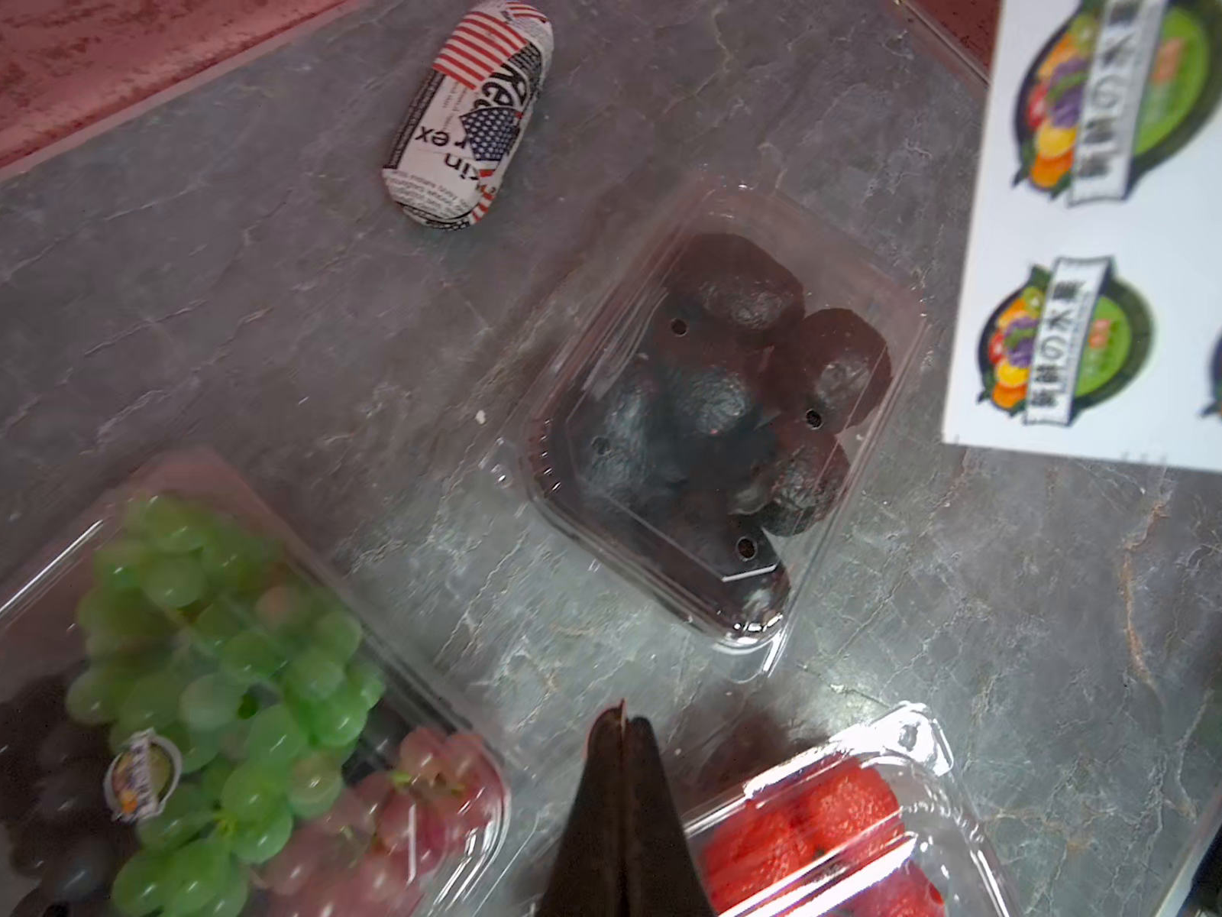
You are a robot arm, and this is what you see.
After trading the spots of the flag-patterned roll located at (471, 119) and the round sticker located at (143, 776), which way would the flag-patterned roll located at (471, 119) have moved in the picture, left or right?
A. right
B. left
B
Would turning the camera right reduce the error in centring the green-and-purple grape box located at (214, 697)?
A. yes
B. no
B
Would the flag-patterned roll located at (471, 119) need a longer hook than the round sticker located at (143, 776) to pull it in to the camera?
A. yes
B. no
A
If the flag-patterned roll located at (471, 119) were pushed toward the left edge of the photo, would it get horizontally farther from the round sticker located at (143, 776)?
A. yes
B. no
B
